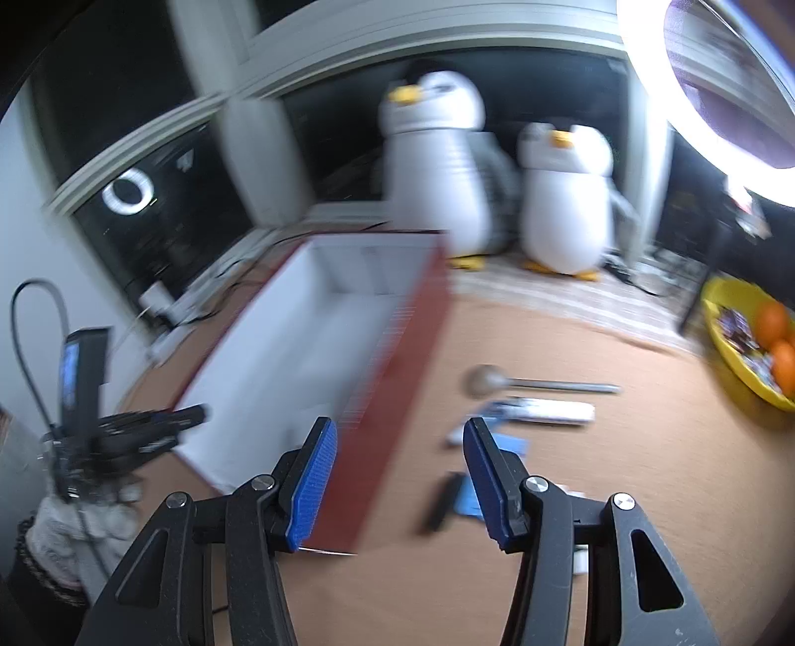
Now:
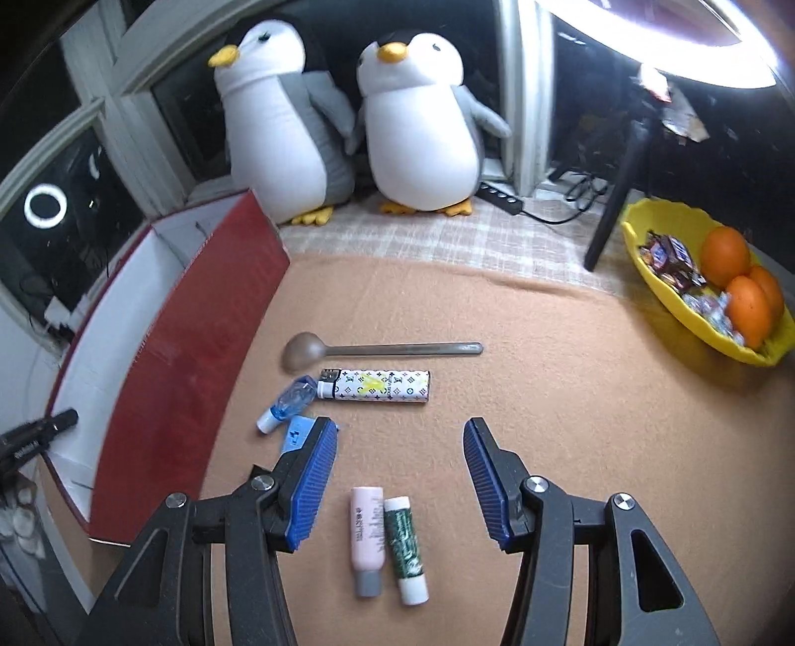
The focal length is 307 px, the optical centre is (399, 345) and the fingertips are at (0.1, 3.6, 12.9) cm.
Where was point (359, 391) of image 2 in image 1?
[537, 414]
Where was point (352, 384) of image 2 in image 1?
[531, 409]
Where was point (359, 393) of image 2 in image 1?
[537, 416]
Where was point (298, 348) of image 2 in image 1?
[482, 377]
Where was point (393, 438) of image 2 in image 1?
[560, 452]
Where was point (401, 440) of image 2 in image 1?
[566, 453]
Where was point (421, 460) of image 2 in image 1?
[580, 468]
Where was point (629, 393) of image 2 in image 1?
[705, 426]
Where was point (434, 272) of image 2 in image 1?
[577, 327]
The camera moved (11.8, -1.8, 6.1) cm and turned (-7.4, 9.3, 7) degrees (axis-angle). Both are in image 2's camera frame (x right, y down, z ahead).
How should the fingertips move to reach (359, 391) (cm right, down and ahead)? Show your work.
Match in image 1: (537, 414)
Lens distortion: too large to triangulate
Estimated depth ≈ 21.8 cm
Right of the camera = (x - centre x) × depth / focal length = (359 - 399) × 21.8 / 307 = -2.8 cm
Down from the camera = (y - centre y) × depth / focal length = (391 - 345) × 21.8 / 307 = 3.3 cm
Offset = (right, down, depth) - fingertips = (-2.8, 3.3, 21.8) - (0.1, 3.6, 12.9) = (-2.9, -0.3, 8.9) cm
Would closing now pinch that exact spot? no
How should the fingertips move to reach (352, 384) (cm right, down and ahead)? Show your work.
Match in image 1: (531, 409)
Lens distortion: too large to triangulate
Estimated depth ≈ 22.2 cm
Right of the camera = (x - centre x) × depth / focal length = (352 - 399) × 22.2 / 307 = -3.4 cm
Down from the camera = (y - centre y) × depth / focal length = (384 - 345) × 22.2 / 307 = 2.8 cm
Offset = (right, down, depth) - fingertips = (-3.4, 2.8, 22.2) - (0.1, 3.6, 12.9) = (-3.5, -0.8, 9.3) cm
Would closing now pinch that exact spot? no
